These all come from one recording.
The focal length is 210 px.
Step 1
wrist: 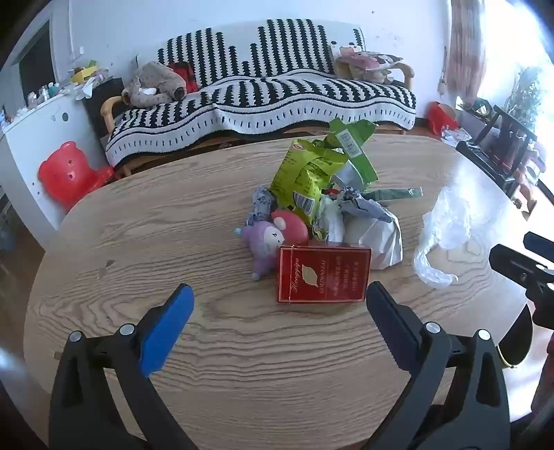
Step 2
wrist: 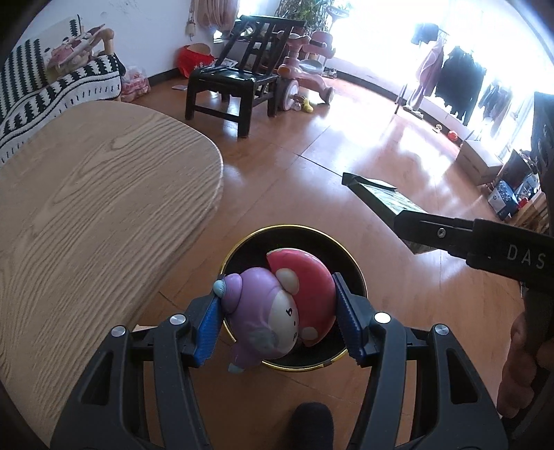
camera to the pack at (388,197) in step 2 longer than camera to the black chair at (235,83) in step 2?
no

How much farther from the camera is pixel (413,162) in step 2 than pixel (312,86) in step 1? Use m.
0.383m

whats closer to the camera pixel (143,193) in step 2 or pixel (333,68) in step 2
pixel (143,193) in step 2

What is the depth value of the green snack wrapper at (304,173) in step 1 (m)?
approx. 0.211m

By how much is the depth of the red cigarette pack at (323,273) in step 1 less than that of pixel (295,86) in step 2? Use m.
0.940m

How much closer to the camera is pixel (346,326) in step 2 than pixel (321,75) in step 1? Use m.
1.020m

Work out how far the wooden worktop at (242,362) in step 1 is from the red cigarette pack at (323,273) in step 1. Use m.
approx. 0.115m

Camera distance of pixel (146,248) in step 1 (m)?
approx. 0.270m

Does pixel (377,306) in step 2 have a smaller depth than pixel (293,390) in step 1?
no

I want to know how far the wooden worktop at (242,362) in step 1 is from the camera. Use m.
approx. 0.167m

